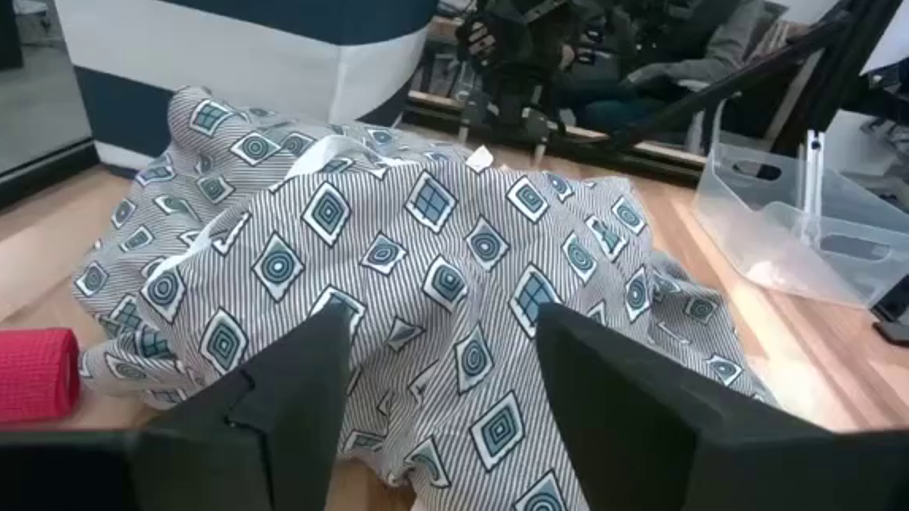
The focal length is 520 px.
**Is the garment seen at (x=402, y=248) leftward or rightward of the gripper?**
Looks like left.

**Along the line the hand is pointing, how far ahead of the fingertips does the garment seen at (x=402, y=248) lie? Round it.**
0.07 metres or so.

